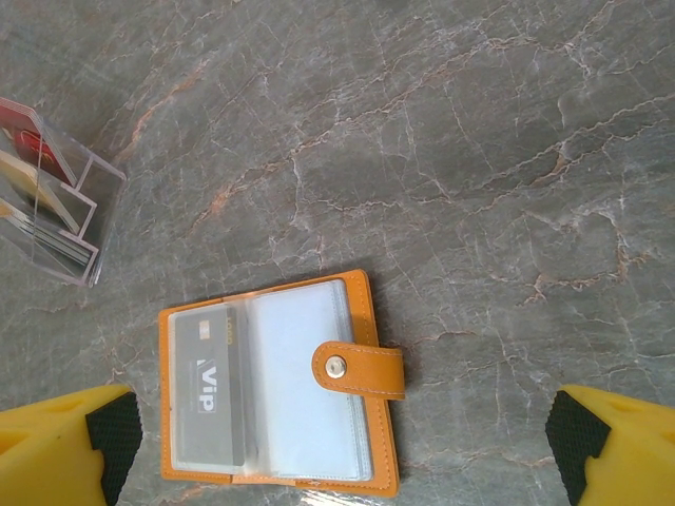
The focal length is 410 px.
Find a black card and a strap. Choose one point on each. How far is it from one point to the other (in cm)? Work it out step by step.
Black card: at (212, 381), depth ≈ 23.9 cm
Strap: at (364, 369), depth ≈ 18.1 cm
Offset across the image ≈ 8.8 cm
Depth offset = 23.9 - 18.1 = 5.8 cm
Straight-line distance = sqrt(offset across the image^2 + depth offset^2) = sqrt(8.8^2 + 5.8^2) = 10.5 cm
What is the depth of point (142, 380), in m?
0.283
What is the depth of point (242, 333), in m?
0.232
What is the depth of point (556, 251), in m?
0.170
